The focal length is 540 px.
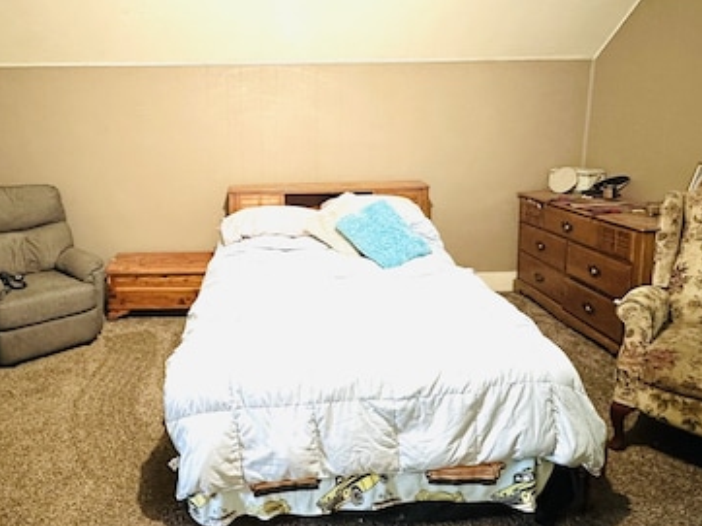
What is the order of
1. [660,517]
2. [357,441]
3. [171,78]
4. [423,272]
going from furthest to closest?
1. [171,78]
2. [423,272]
3. [660,517]
4. [357,441]

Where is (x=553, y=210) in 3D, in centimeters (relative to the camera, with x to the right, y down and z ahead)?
(125, -36, 372)

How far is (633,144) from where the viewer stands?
3718 millimetres

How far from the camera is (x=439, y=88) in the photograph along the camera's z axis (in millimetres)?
3867

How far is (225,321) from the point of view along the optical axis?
2.00m

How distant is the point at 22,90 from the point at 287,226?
211cm

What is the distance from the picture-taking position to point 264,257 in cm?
281

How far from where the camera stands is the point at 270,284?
239cm

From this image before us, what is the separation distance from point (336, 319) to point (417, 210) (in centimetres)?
142

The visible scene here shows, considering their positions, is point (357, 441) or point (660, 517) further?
point (660, 517)

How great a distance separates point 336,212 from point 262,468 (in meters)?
1.73

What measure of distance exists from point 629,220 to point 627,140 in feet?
2.85

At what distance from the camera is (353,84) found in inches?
148

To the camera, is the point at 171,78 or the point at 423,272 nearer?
the point at 423,272

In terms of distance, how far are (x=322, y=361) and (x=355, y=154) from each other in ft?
7.91

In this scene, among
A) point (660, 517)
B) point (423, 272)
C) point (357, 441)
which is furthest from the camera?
point (423, 272)

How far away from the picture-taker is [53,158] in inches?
137

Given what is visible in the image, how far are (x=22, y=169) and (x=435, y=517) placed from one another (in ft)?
11.0

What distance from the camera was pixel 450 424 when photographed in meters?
1.83

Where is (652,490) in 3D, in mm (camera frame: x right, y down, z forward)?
(1044, 795, 2240)

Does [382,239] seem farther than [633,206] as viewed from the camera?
No

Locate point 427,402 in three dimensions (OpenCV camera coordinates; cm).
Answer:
(22, 43, 181)

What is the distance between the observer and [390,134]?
3915 millimetres
